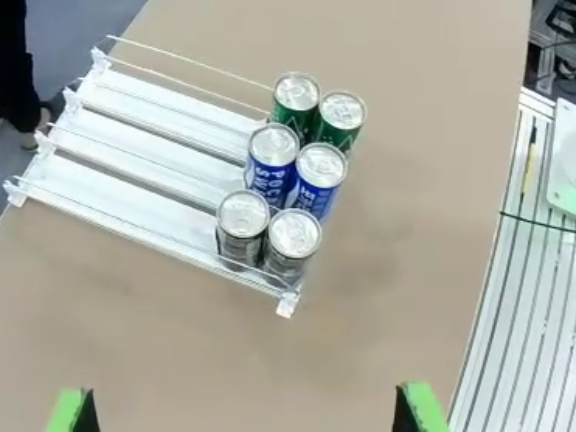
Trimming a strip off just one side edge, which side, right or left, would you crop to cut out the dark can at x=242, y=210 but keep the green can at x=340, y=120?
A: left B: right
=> A
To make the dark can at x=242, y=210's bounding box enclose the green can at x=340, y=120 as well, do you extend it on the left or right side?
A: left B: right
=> B
